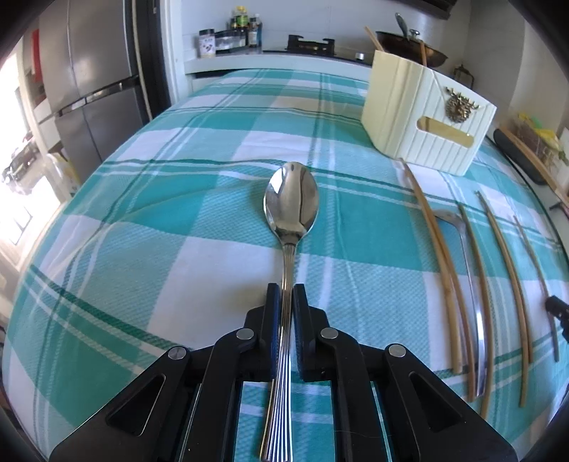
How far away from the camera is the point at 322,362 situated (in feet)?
0.213

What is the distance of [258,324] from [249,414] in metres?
0.054

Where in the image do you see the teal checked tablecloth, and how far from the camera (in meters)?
[159,199], 0.171 meters

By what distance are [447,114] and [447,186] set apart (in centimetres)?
8.8

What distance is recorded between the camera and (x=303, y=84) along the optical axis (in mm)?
425

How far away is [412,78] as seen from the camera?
15.0cm

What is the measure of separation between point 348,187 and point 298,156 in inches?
2.45

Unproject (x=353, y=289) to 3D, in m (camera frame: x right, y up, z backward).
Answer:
(0.044, -0.034, -0.129)

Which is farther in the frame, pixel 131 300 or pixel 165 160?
pixel 165 160

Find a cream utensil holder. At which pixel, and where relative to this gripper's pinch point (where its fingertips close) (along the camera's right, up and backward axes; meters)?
[423, 118], offset (0.158, 0.166, -0.052)

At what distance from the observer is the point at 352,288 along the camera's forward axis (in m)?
0.130

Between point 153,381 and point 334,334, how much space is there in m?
0.066

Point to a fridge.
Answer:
(91, 81)

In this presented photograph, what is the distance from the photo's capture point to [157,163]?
207mm

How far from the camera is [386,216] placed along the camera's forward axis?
17.0 centimetres

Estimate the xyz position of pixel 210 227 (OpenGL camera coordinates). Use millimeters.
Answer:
(-53, 5, -154)

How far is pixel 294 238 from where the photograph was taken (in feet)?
0.482

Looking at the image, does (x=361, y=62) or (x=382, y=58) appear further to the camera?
(x=361, y=62)

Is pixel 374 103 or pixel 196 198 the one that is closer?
pixel 196 198

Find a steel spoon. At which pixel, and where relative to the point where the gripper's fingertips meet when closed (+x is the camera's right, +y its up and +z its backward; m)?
(291, 199), offset (0.007, 0.061, -0.028)

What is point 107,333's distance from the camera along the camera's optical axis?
3.86 inches
